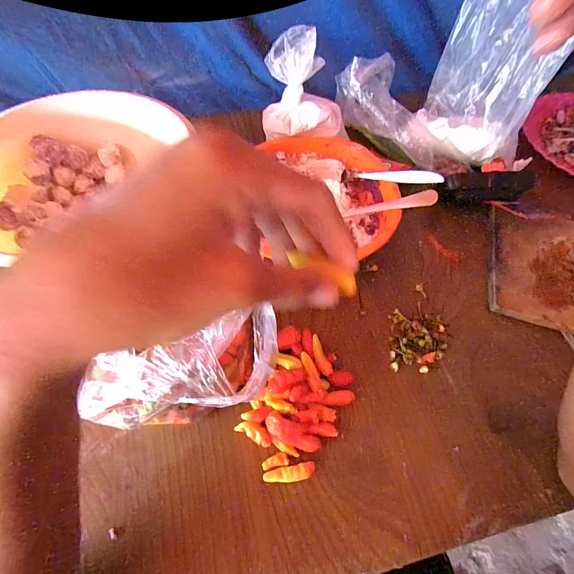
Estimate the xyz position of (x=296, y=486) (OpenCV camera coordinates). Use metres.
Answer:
(0.008, 0.170, 0.288)

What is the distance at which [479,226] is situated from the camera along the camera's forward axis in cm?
42.3

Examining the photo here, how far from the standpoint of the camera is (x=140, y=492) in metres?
0.283

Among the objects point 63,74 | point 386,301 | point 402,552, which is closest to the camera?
point 402,552

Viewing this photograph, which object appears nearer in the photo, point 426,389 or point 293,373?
point 293,373

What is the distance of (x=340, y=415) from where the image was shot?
0.319 meters

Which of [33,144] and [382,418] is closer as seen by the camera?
[382,418]

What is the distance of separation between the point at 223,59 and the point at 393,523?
2.407ft

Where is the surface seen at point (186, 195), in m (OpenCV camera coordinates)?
(-0.031, -0.028, 0.104)

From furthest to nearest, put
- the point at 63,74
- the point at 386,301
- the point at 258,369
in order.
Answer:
the point at 63,74
the point at 386,301
the point at 258,369

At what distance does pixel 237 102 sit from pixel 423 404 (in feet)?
2.092

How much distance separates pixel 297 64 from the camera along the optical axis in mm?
399

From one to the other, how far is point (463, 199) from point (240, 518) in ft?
1.403

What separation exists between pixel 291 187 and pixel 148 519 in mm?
295

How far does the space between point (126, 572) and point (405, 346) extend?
0.304 metres

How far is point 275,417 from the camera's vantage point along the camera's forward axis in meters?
0.292

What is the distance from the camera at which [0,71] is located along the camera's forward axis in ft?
1.796

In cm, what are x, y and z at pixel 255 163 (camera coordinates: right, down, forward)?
(-1.0, -4.2, 11.3)

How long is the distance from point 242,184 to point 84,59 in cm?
65.3

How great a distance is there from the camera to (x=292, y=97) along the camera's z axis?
41.9 cm

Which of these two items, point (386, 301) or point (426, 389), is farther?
point (386, 301)

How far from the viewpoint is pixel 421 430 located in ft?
1.039

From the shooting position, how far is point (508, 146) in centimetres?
43.0
